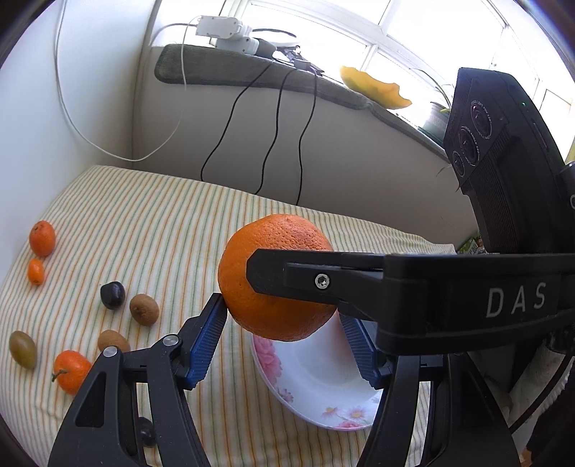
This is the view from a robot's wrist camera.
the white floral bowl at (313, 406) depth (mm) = 129
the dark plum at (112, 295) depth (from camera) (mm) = 140
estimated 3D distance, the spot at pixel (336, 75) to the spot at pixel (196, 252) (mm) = 536
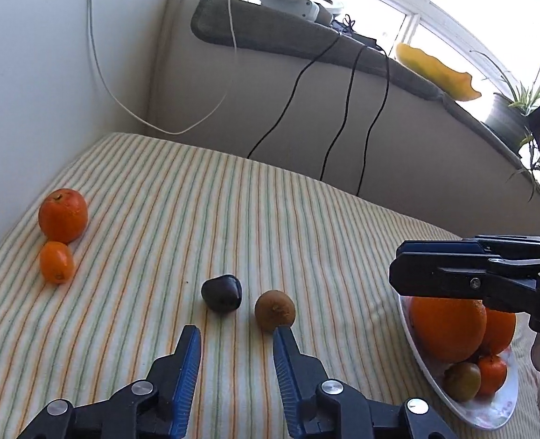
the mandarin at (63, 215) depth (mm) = 156
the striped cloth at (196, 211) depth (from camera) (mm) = 238
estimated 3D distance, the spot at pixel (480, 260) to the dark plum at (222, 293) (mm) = 139
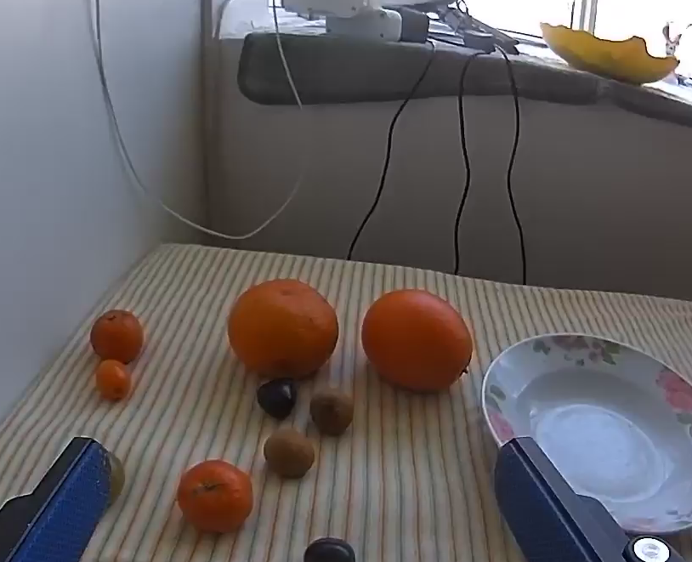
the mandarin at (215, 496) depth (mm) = 233
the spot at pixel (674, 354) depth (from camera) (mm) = 403
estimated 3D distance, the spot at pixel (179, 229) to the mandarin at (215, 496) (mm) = 401
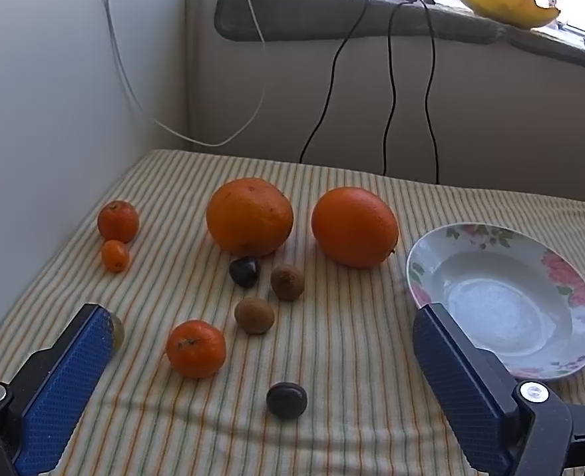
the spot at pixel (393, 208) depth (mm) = 429
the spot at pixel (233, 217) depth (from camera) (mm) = 326
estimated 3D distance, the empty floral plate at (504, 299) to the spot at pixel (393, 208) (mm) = 158
